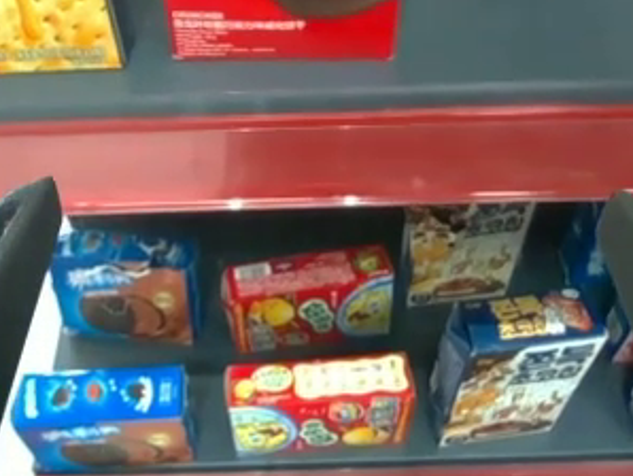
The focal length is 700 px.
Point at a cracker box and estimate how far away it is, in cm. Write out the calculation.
Position in the image: (319, 402)
Endpoints: (229, 411), (413, 397)
Size in the image = sqrt((413 - 229)**2 + (411 - 397)**2) = 185 px
Actual size ~ 13.3 cm
Distance = focal length * actual size / size in the image = 700 * 13.3 / 185 = 50.3 cm
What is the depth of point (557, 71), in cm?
26.0
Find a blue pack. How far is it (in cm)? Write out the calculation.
Position in the image: (96, 419)
Endpoints: (16, 426), (185, 410)
Size in the image = sqrt((185 - 16)**2 + (426 - 410)**2) = 170 px
Actual size ~ 12.3 cm
Distance = focal length * actual size / size in the image = 700 * 12.3 / 170 = 50.6 cm
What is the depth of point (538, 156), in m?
0.267
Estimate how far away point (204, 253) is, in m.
0.611
